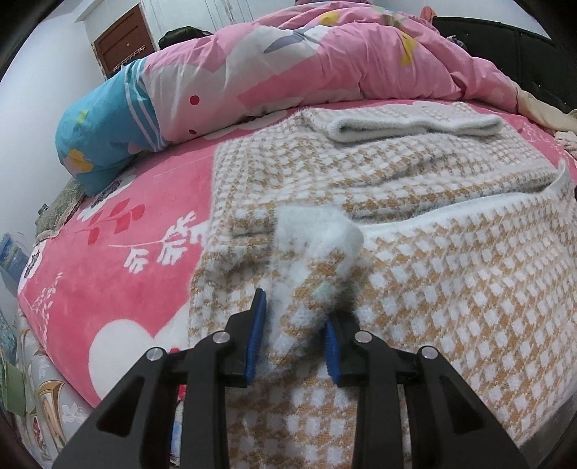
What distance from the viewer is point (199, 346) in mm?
69

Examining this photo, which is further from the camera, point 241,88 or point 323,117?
point 241,88

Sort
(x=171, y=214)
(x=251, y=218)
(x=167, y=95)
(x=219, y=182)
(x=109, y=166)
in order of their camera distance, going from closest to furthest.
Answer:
1. (x=251, y=218)
2. (x=219, y=182)
3. (x=171, y=214)
4. (x=167, y=95)
5. (x=109, y=166)

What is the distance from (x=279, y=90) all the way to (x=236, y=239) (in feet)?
1.084

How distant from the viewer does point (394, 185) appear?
124 millimetres

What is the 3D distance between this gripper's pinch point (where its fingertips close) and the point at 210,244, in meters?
0.060

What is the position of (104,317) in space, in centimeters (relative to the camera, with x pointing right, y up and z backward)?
(-16.0, -6.5, -13.6)

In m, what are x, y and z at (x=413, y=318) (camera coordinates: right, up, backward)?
(0.057, -0.034, -0.085)

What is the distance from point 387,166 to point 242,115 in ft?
1.110

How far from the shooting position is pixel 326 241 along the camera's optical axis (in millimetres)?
88

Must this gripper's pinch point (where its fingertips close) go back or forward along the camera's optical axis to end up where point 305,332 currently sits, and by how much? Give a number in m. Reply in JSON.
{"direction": "back", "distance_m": 0.044}

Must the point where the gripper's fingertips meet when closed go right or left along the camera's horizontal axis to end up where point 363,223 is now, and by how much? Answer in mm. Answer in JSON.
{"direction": "right", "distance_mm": 42}

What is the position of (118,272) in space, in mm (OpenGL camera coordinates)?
(-168, -29, -171)

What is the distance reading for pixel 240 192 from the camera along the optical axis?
0.157 metres

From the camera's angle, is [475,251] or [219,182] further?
[219,182]

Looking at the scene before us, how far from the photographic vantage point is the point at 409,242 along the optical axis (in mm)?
98

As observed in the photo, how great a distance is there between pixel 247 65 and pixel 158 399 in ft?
1.346

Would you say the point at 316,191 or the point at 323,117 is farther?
the point at 323,117

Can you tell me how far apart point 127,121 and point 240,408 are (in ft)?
1.672

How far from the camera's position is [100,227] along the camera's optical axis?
10.24 inches

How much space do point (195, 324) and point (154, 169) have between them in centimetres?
37.5

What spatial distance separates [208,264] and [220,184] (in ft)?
0.276

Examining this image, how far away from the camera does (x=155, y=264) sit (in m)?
0.164

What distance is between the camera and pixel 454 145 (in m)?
0.138

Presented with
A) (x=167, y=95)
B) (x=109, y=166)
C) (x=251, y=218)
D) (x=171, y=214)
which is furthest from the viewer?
(x=109, y=166)

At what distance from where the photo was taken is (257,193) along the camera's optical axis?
14.6cm

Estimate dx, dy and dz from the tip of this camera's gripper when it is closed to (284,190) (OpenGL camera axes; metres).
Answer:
(-0.002, 0.069, -0.014)
